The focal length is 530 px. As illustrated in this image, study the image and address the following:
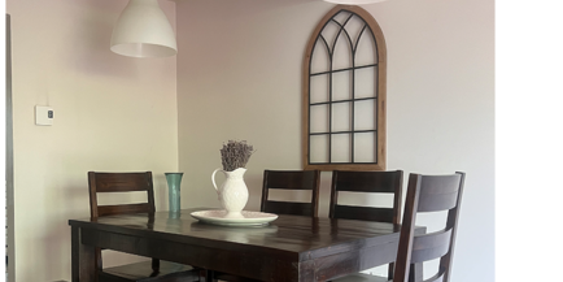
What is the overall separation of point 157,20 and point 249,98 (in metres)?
1.05

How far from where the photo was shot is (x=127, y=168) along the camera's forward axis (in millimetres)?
3793

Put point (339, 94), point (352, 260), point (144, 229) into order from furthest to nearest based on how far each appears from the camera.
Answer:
point (339, 94), point (144, 229), point (352, 260)

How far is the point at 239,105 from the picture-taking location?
3.73 metres

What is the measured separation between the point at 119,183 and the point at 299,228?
1199 millimetres

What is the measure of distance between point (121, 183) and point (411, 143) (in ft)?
5.16

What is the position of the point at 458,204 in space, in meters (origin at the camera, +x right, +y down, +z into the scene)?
(0.60, 0.22, 1.85)

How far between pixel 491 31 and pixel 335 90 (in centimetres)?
92

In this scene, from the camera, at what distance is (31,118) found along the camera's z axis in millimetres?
3250

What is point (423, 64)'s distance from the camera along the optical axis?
279cm

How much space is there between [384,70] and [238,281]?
136cm

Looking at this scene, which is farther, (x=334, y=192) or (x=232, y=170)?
(x=334, y=192)

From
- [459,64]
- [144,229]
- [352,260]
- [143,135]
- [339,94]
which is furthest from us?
[143,135]

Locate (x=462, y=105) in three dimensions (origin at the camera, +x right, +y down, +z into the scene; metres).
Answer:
(0.87, -0.17, 2.65)

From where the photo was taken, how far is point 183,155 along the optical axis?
4.12 metres

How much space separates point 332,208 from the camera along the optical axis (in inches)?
109

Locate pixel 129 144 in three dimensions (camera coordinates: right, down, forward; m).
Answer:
(-1.10, 0.03, 3.81)

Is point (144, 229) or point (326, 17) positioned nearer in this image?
point (144, 229)

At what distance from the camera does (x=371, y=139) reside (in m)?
3.00

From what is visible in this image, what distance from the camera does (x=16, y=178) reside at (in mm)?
3142

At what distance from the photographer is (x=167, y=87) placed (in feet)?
13.6

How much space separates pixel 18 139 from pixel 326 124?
1.87m
